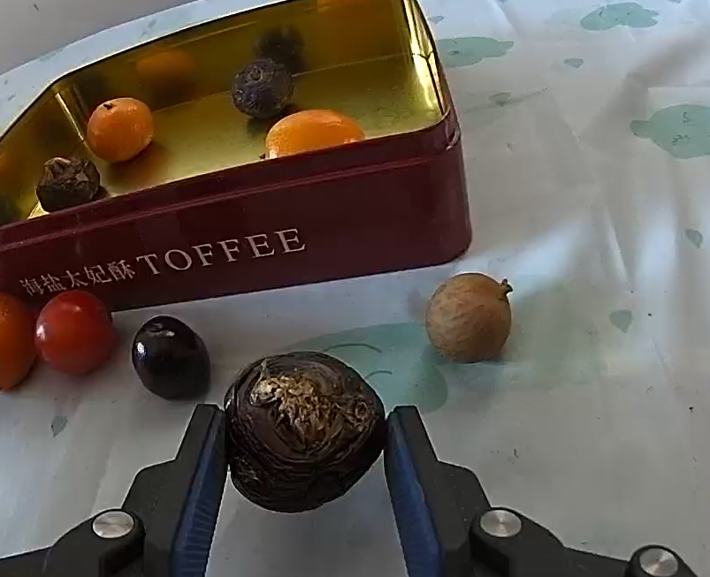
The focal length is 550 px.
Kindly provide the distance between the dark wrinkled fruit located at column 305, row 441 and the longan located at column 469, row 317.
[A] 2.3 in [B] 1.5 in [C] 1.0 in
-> A
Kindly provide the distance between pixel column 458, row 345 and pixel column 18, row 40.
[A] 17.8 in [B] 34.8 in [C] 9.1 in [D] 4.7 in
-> B
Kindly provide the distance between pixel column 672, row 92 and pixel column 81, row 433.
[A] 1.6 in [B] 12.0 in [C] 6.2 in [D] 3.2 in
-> B
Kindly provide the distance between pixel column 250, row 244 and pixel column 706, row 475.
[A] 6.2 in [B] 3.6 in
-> A
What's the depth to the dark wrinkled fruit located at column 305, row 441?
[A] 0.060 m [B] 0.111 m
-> B
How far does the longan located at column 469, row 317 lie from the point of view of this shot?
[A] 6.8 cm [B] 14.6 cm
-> B
